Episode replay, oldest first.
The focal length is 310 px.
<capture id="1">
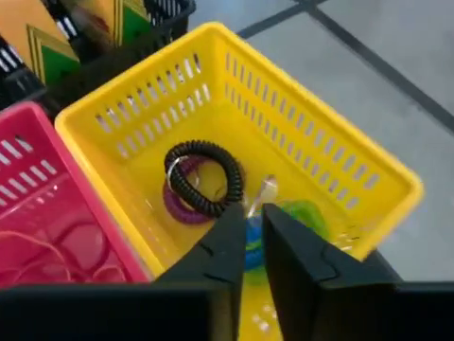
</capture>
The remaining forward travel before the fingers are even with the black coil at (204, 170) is 9.8 cm.
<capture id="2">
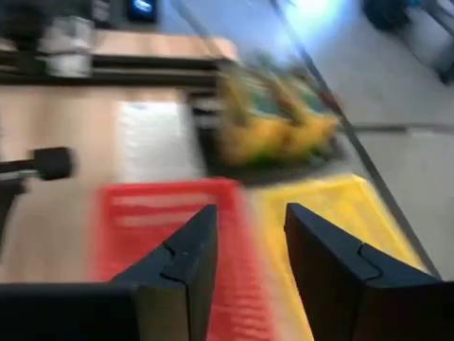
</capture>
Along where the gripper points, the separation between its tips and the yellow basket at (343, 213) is 17.7 cm.
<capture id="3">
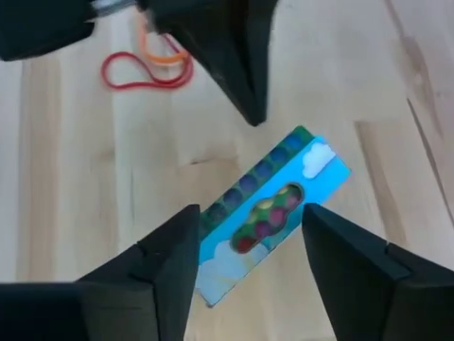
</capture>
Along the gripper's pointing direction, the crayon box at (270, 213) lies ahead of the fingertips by 0.9 cm.
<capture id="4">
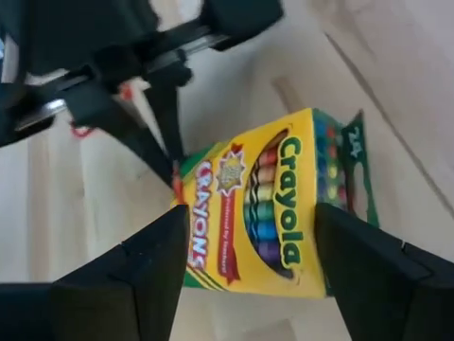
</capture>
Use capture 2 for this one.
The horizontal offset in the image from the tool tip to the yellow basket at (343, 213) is 10.4 cm right.
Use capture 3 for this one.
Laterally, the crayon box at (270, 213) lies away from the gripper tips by 0.5 cm right.
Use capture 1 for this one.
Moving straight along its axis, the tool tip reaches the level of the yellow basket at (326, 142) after 6.5 cm.
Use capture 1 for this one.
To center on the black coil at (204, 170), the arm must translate left.
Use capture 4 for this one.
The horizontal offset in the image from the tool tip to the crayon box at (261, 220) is 0.2 cm right.
